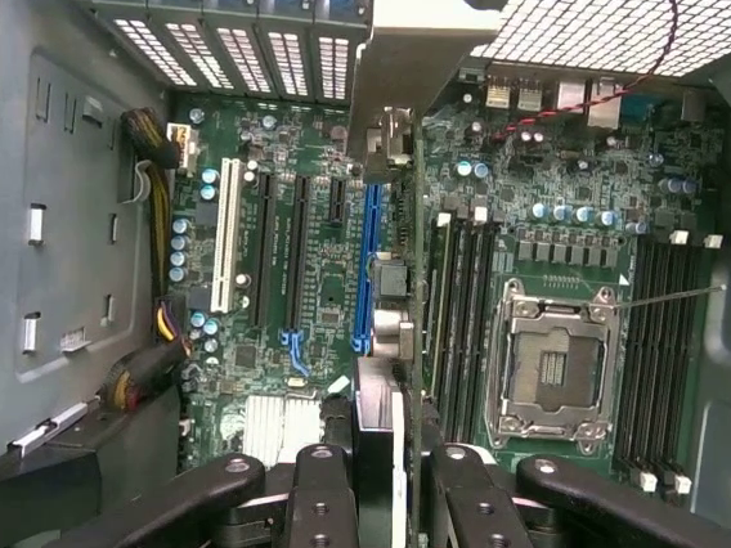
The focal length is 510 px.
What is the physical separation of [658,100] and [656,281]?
0.340 ft

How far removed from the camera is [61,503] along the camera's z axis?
0.172 m

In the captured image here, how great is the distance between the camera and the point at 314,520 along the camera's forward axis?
0.082 metres

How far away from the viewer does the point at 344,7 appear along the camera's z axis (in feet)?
0.594

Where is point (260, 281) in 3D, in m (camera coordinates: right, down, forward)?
(-0.060, 0.004, 0.289)

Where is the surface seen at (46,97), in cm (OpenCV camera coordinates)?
(-11.1, -6.1, 17.0)

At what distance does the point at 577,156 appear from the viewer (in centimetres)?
29.7

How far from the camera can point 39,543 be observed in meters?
0.168

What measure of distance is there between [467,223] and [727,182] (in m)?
0.157

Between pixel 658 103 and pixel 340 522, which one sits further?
pixel 658 103

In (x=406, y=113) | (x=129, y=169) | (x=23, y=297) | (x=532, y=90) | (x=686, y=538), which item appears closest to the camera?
(x=686, y=538)

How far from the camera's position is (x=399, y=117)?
4.86 inches

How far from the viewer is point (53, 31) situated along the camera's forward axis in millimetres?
169

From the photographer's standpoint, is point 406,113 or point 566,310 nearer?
point 406,113

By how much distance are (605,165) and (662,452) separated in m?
0.177

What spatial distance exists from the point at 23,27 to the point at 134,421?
156 millimetres

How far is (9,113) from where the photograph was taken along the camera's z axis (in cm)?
15.1
